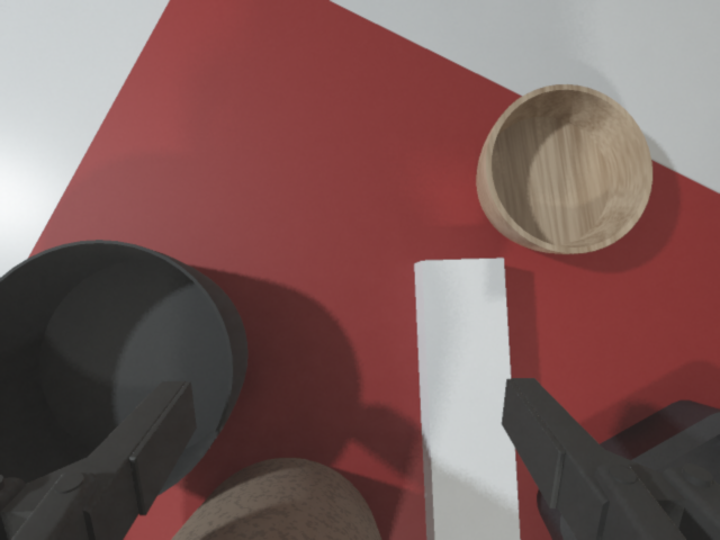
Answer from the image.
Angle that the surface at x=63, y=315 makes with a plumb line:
90°
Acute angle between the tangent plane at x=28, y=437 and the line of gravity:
5°
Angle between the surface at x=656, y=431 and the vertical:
0°
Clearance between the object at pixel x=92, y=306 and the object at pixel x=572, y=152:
0.11m
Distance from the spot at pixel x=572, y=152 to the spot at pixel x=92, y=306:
0.22m
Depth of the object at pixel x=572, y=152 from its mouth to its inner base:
0.02m
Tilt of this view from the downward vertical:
5°
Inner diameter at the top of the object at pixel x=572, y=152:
0.06m
